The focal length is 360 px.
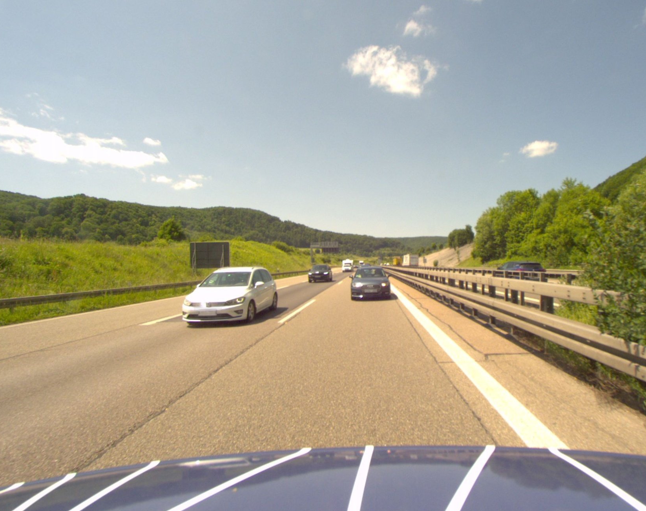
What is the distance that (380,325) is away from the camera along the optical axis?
9267mm

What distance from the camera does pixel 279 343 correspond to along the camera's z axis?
7853mm

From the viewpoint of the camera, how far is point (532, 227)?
51615 mm

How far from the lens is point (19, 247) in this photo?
2140cm

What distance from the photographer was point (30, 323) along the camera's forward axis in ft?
43.4

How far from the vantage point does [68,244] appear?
28.2 m

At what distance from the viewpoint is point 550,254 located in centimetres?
4158

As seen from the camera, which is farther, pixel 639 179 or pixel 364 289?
pixel 639 179

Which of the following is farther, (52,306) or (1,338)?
(52,306)

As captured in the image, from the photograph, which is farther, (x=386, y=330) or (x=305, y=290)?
(x=305, y=290)

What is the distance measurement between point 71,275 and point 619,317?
79.5ft

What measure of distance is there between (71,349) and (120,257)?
21.7 metres

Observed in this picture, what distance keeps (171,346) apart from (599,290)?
8.07m

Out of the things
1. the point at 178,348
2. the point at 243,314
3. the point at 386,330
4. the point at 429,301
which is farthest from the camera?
the point at 429,301

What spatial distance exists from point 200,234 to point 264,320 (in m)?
62.1

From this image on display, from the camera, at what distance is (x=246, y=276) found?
444 inches

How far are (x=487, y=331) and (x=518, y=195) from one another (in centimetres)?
5922

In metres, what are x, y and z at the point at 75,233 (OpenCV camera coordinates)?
(-17.95, -1.52, 29.37)

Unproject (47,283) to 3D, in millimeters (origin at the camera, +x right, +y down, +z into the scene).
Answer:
(-13187, 1434, 19437)

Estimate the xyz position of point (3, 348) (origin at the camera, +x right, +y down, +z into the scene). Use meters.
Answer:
(-7.22, 2.15, 9.25)

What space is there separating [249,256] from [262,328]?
46.2 meters

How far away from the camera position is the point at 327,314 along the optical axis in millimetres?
12003

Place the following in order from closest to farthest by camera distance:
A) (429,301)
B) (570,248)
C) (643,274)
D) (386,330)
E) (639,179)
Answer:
(643,274)
(386,330)
(429,301)
(639,179)
(570,248)
